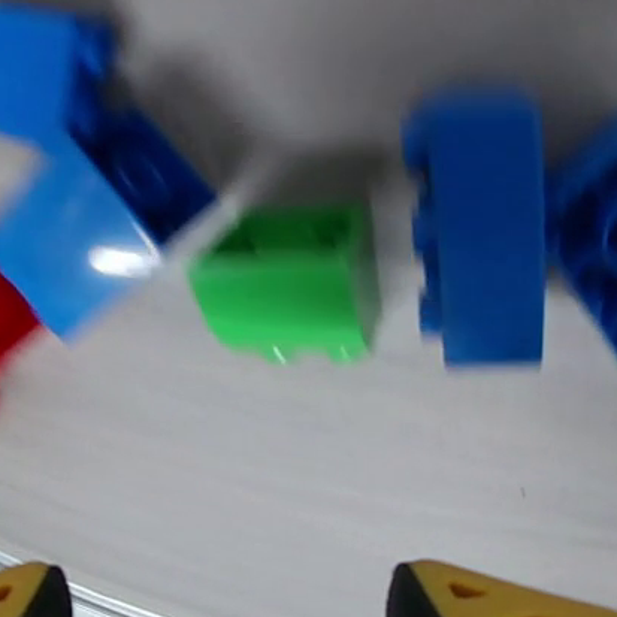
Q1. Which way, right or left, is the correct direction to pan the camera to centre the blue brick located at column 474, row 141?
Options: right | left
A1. right

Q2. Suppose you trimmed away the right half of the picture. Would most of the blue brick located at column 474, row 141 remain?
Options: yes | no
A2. no

